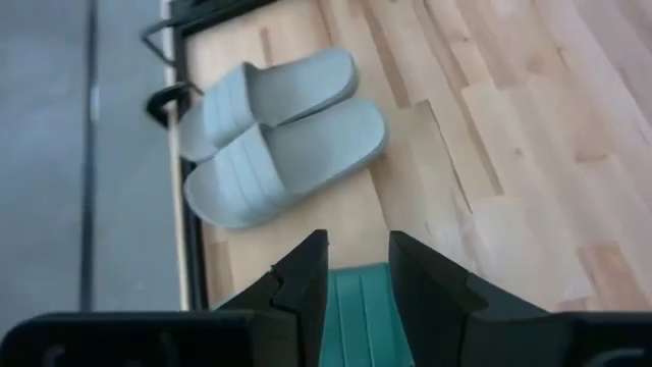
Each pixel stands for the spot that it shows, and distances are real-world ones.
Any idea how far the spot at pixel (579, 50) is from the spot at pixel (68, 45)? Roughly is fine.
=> Approx. 9 ft.
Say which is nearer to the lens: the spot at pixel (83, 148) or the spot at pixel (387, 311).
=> The spot at pixel (387, 311).
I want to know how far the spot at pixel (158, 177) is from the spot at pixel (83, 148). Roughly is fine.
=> Approx. 2 ft.
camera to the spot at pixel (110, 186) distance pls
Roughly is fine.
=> Approx. 6 ft.
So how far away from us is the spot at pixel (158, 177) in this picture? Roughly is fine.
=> Approx. 5 ft.
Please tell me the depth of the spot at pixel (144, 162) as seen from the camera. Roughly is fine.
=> Approx. 5 ft.
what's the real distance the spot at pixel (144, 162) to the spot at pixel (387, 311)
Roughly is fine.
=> Approx. 6 ft.
